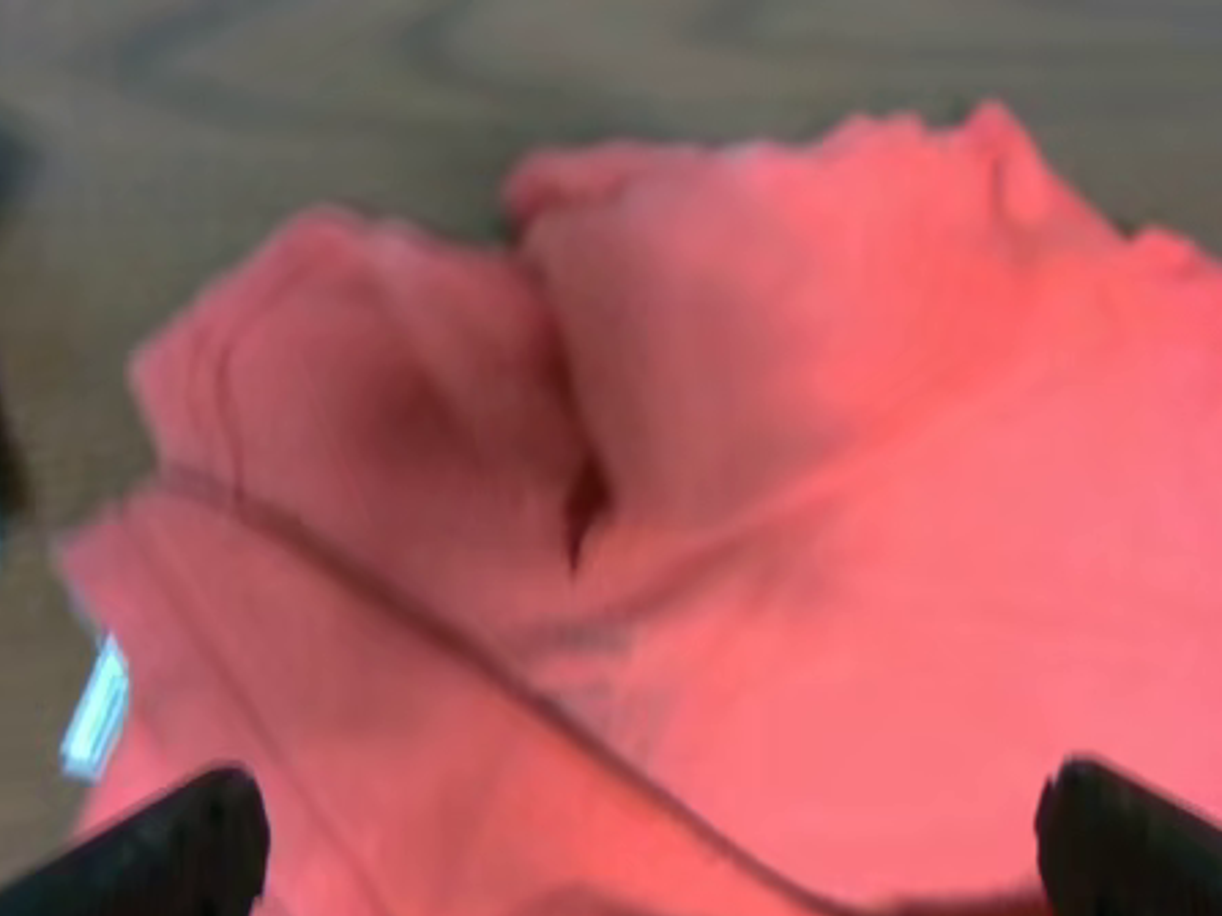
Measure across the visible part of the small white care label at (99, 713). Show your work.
Physical size ≈ 3.1 cm
Endpoints: (74, 778), (122, 656)
Apparent size = sqrt((122 - 74)^2 + (778 - 656)^2) = 131 px
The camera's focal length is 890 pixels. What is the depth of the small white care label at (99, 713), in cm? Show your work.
Distance from the camera = focal length * physical size / apparent size = 890 * 3.1 / 131 = 21.1 cm
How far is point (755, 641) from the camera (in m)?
0.258
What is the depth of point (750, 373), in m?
0.269
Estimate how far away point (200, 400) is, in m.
0.243
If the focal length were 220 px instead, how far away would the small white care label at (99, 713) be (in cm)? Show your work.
Distance from the camera = focal length * physical size / apparent size = 220 * 3.1 / 131 = 5.2 cm
